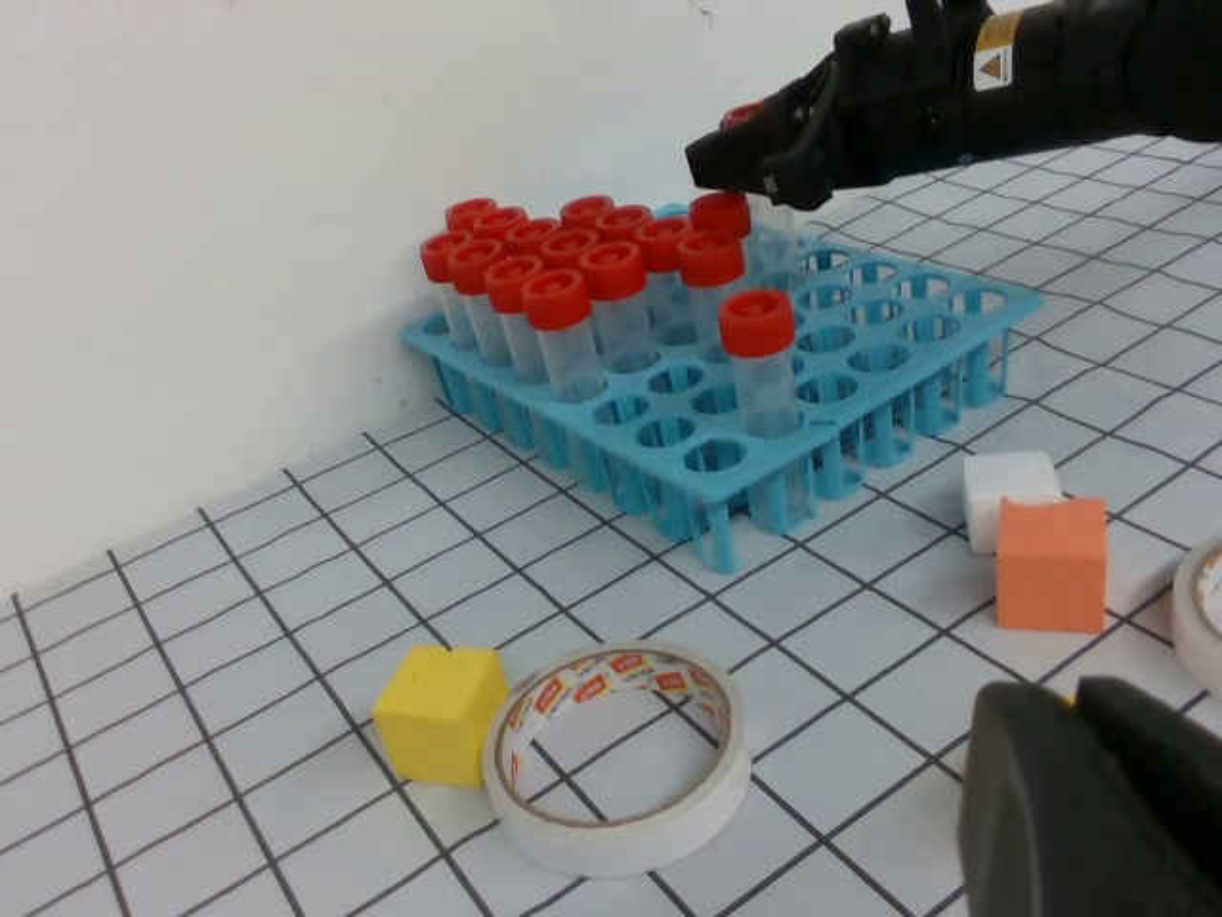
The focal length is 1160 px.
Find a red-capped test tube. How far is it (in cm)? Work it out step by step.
Location: (613, 266)
Edges: (606, 244), (637, 368)
Apparent span = sqrt((637 - 606)^2 + (368 - 244)^2) = 128 px
Actual span: about 6.0 cm
Distance from the camera = focal length * actual span / apparent span = 1160 * 6.0 / 128 = 54.4 cm
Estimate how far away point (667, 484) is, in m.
0.496
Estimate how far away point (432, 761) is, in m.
0.409
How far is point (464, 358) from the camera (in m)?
0.602
